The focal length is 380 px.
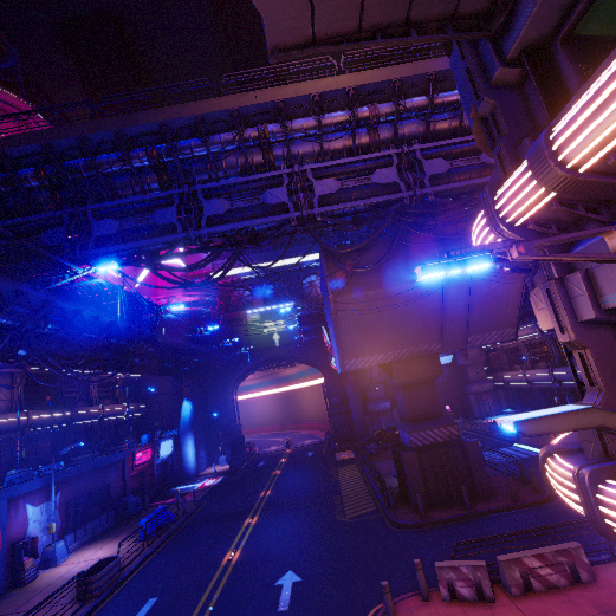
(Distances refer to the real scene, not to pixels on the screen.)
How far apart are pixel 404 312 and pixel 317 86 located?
37.8 ft

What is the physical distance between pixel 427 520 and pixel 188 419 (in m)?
31.7

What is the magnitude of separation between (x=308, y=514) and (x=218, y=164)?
19991mm

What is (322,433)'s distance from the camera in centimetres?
6121

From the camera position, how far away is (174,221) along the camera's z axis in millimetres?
16467

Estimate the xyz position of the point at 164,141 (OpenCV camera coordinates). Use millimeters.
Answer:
(-6120, -7168, 15774)

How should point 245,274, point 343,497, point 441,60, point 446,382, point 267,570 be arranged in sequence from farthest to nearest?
1. point 245,274
2. point 446,382
3. point 343,497
4. point 267,570
5. point 441,60

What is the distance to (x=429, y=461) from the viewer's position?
2017 cm

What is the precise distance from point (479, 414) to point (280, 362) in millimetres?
25633

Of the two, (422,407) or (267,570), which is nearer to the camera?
(267,570)

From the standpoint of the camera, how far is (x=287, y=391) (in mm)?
77113

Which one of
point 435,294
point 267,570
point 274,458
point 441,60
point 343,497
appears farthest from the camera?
point 274,458

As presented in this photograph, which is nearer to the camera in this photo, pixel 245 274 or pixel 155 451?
pixel 155 451

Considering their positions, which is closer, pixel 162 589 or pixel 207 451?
pixel 162 589

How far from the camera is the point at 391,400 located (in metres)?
50.0

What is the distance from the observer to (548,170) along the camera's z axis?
4.94 m

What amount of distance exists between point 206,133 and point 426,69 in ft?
32.4

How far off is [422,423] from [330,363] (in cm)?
2420

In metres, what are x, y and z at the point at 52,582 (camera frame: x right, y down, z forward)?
(-12.52, 13.38, 19.25)

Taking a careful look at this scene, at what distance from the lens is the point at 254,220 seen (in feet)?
53.5

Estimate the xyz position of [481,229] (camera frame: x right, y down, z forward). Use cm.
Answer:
(336, -152, 725)

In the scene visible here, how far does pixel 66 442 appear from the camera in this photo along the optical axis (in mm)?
34519

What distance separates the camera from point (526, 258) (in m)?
3.80
